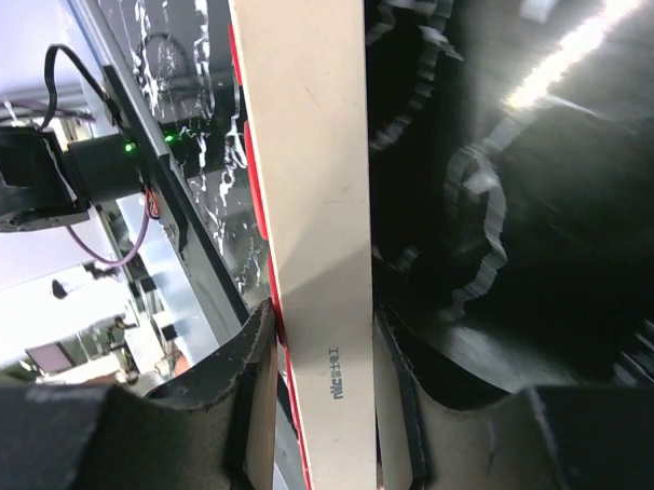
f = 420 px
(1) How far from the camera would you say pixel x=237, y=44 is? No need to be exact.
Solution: Approximately 93 mm
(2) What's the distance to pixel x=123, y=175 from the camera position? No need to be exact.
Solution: Approximately 415 mm
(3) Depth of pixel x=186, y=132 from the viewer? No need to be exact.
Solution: Approximately 305 mm
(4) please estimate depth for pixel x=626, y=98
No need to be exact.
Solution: Approximately 74 mm
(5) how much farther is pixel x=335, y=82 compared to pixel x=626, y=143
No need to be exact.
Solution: Approximately 23 mm
